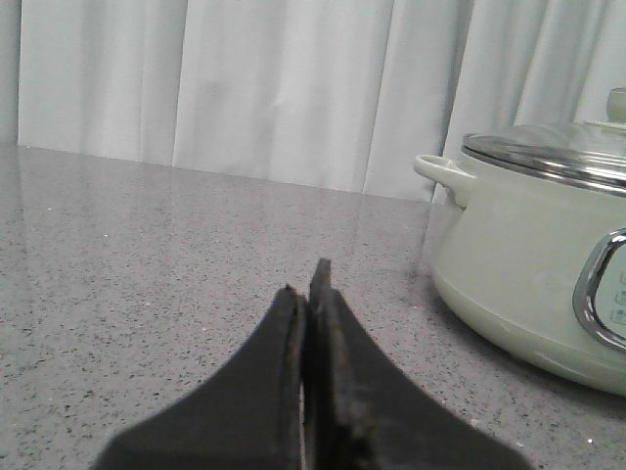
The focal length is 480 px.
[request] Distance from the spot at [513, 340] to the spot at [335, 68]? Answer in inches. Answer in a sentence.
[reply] The distance from the spot at [335, 68] to the spot at [513, 340] is 21.0 inches.
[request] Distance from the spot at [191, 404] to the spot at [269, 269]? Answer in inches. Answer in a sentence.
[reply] The distance from the spot at [269, 269] to the spot at [191, 404] is 14.7 inches.
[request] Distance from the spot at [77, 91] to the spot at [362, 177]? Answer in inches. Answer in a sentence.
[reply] The distance from the spot at [362, 177] to the spot at [77, 91] is 18.6 inches.
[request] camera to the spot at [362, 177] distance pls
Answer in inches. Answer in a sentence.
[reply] By my estimate, the spot at [362, 177] is 31.2 inches from the camera.
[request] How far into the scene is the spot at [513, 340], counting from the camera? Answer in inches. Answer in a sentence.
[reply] The spot at [513, 340] has a depth from the camera of 12.4 inches.
